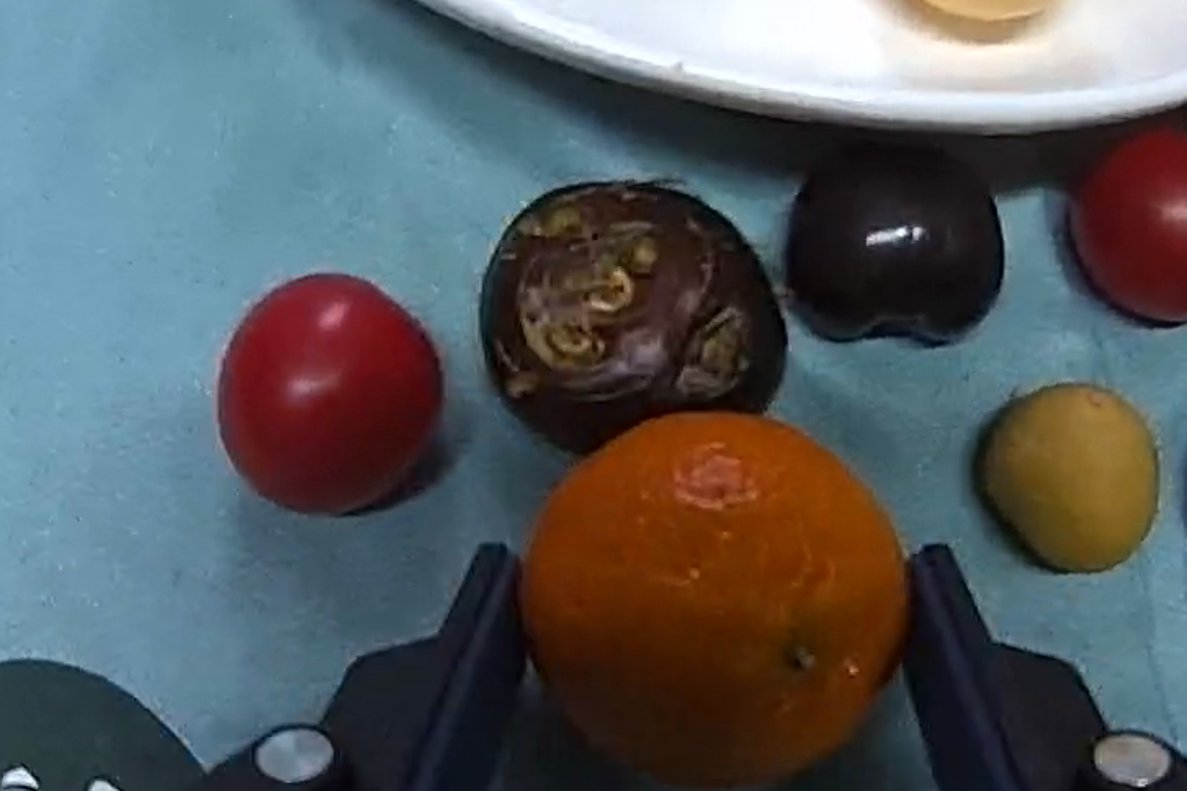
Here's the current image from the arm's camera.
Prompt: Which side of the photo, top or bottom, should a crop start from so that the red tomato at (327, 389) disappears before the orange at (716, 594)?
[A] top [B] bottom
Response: [A] top

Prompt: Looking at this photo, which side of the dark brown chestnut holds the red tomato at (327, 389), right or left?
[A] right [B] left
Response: [B] left

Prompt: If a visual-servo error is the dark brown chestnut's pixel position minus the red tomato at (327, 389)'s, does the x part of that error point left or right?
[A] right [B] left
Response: [A] right

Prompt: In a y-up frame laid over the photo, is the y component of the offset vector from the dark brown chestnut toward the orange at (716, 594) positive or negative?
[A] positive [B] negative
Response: [B] negative

